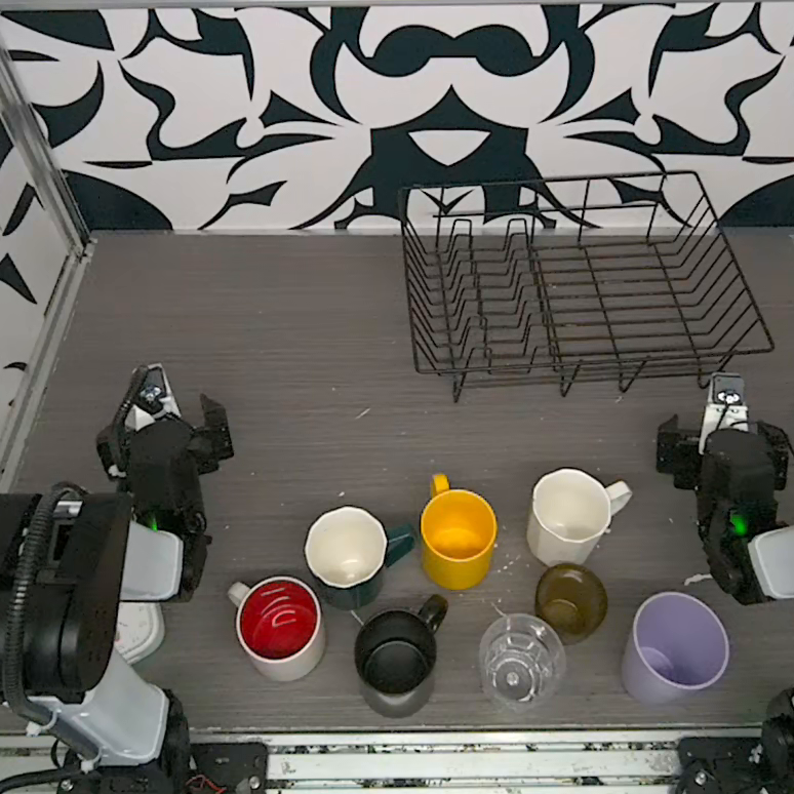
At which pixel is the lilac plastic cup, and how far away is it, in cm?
(682, 647), 79.5 cm
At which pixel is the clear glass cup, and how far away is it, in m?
(523, 657), 0.830 m
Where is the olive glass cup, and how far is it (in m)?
(572, 600), 0.859 m
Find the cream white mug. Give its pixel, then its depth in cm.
(570, 510), 88.8 cm
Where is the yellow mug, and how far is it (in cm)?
(458, 531), 90.2 cm
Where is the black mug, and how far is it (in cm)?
(396, 651), 82.7 cm
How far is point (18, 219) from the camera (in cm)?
112.8
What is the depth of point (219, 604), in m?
0.846
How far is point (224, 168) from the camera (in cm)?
118.7
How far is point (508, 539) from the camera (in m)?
0.917
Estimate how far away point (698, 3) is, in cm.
99.6
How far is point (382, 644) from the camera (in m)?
0.832
